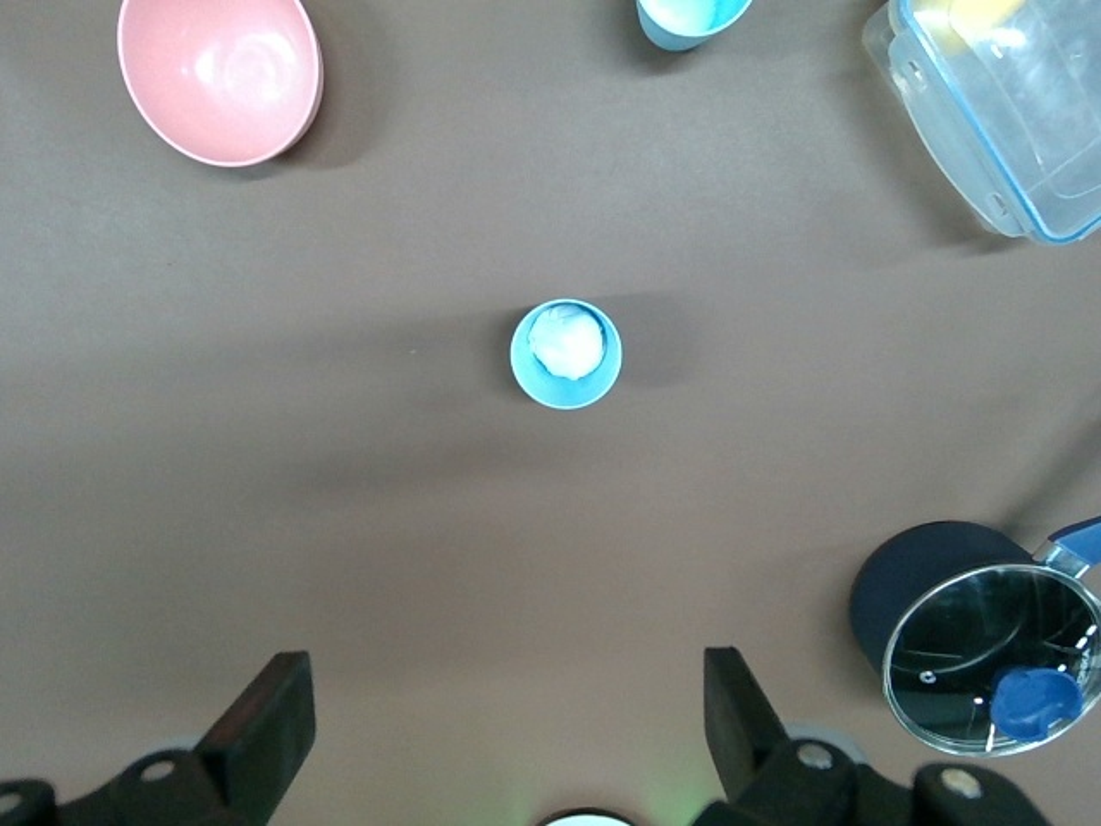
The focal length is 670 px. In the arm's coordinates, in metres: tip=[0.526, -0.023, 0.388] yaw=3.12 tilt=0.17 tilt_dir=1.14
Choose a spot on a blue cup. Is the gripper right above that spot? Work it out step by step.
Blue cup: pixel (563, 394)
Spot straight below the gripper: (567, 364)
Error right in the picture ≈ -0.004 m
Error up in the picture ≈ -0.022 m
Picture right, in the arm's axes = (cos(yaw), sin(yaw)) = (cos(3.12), sin(3.12)) = (-1.000, 0.022)
Picture up, in the arm's axes = (-sin(yaw), cos(yaw)) = (-0.022, -1.000)
Move = error right · picture right + error up · picture up = -0.004 · (-1.000, 0.022) + (-0.022) · (-0.022, -1.000) = (0.004, 0.022) m
Target = tip + move = (0.526, -0.023) + (0.004, 0.022) = (0.530, -0.001) m
Distance to move = √(0.004² + 0.022²) = 0.022 m
Lined up (within 0.02 m)? 0.022 ≥ 0.02, so no
